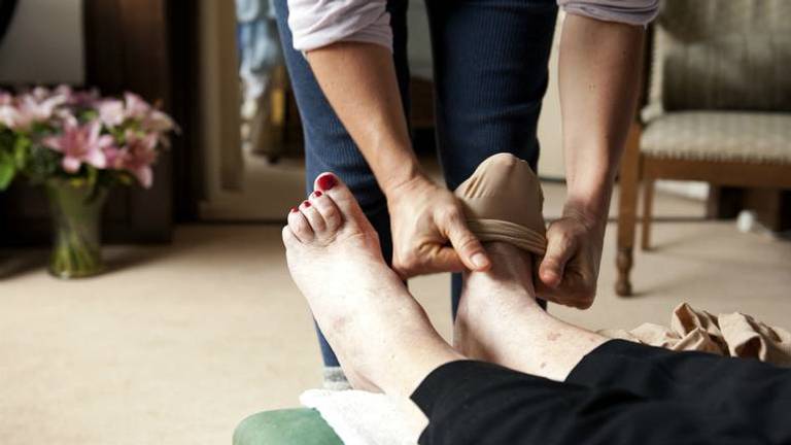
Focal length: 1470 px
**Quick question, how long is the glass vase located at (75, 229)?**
roughly 0.21 m

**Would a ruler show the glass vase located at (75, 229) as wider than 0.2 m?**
no

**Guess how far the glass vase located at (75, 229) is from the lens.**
roughly 3.26 m

